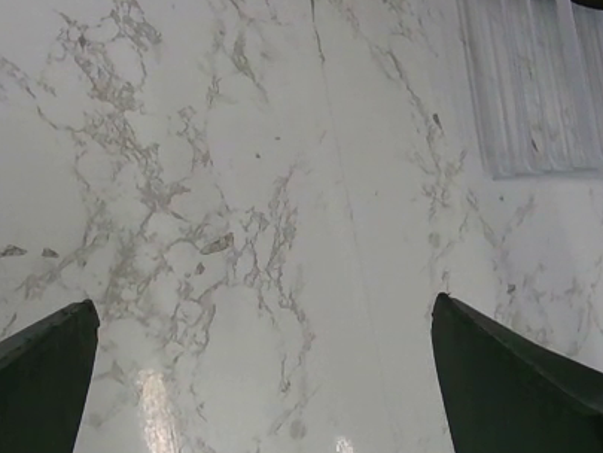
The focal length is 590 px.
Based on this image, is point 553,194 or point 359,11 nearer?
point 359,11

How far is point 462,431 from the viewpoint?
127 millimetres

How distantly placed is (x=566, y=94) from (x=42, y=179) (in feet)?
1.730

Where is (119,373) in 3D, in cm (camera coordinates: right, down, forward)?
(-10.6, 8.5, 33.2)

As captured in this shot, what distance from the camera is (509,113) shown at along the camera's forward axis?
1.867 feet

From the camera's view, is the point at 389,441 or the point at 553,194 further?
the point at 553,194

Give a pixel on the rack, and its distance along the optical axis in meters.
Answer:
(557, 103), 0.613 meters

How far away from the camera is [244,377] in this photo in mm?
374

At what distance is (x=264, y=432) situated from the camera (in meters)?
0.374

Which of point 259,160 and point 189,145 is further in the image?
point 259,160

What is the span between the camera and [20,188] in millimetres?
322

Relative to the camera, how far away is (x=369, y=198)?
0.457m

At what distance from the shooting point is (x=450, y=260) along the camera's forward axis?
1.612 ft

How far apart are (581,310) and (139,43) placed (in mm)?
467

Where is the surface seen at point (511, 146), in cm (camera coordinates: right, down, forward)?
(19.6, -7.5, 56.1)

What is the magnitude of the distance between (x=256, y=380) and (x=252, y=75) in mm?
213

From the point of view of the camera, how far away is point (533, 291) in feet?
1.772

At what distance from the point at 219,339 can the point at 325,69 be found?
0.224 metres
